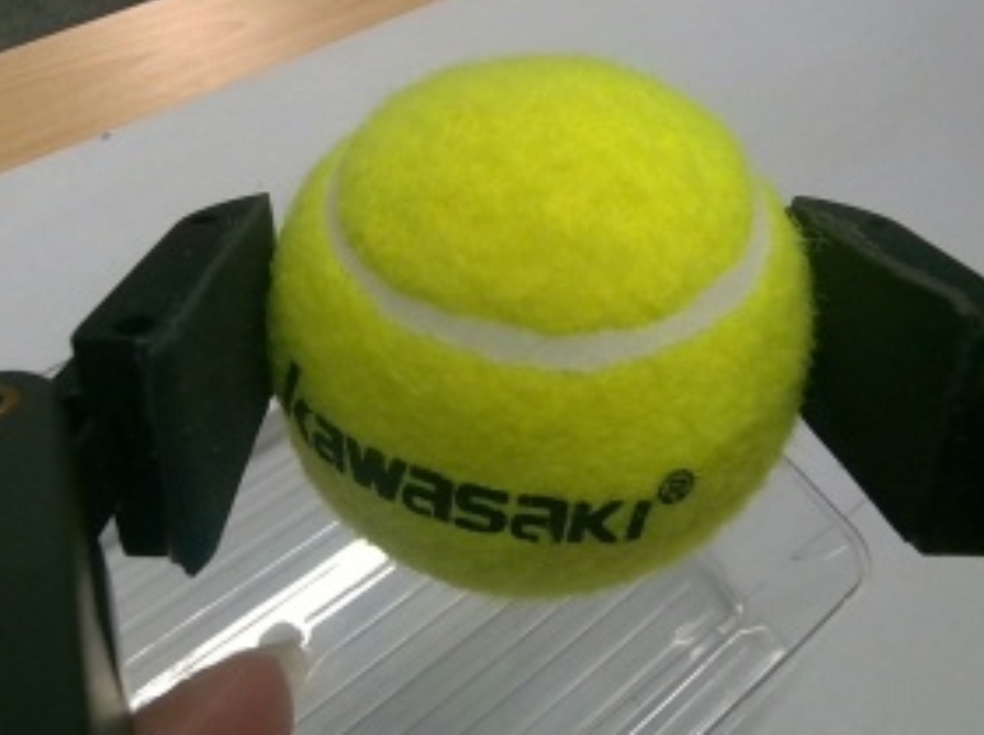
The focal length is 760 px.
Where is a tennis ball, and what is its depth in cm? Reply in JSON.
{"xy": [537, 306], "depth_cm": 8.0}
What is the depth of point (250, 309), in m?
0.10
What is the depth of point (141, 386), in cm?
7.5
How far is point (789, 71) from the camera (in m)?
0.37
